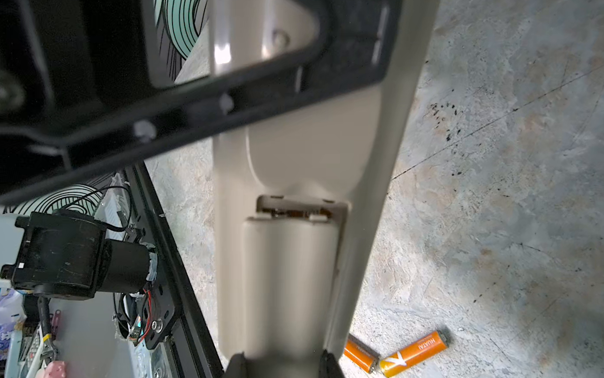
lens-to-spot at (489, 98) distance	20.6 centimetres
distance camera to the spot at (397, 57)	6.4 centimetres
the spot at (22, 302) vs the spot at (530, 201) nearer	the spot at (530, 201)
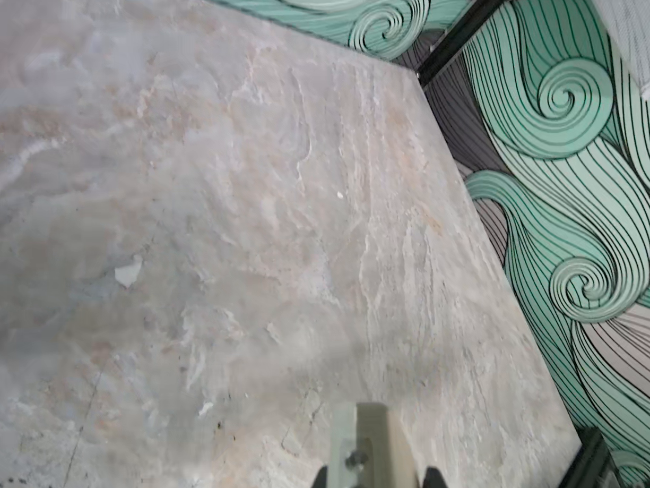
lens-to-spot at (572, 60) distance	56.3 centimetres
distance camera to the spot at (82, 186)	31.0 centimetres
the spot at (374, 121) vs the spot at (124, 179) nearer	the spot at (124, 179)
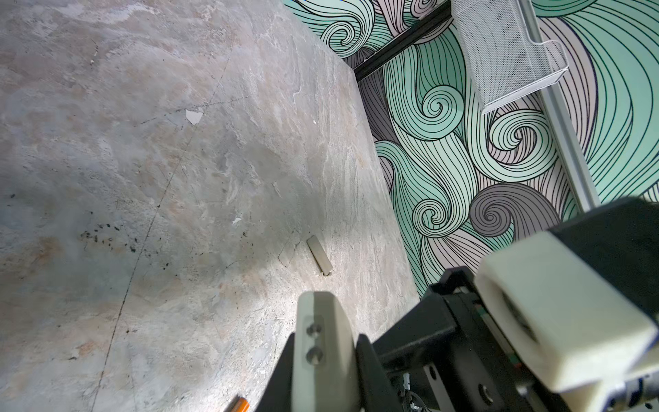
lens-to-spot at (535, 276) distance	6.7 centimetres
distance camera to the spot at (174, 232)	20.3 centimetres
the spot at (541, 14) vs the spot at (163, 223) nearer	the spot at (163, 223)
